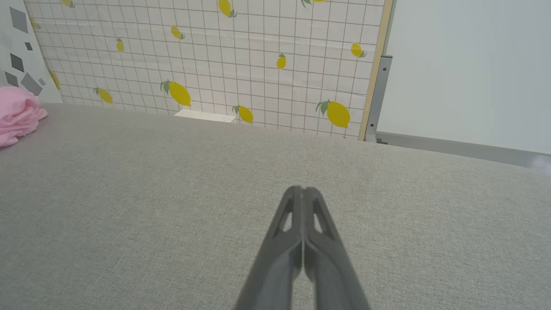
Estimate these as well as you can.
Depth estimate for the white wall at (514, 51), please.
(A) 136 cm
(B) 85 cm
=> (B) 85 cm
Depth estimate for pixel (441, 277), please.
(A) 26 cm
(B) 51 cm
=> (A) 26 cm
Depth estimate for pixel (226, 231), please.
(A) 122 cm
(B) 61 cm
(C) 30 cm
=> (C) 30 cm
